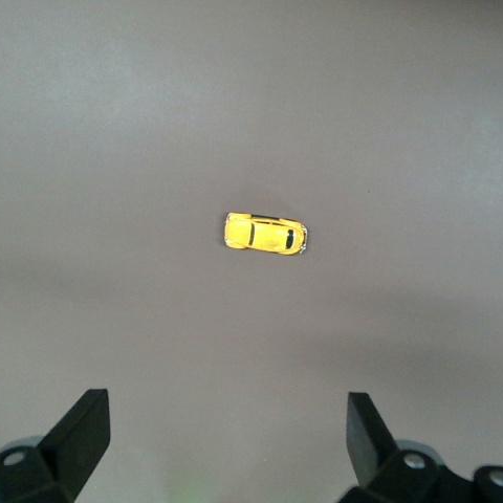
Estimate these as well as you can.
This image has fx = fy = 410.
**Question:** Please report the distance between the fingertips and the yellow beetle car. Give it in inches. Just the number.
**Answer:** 14.7

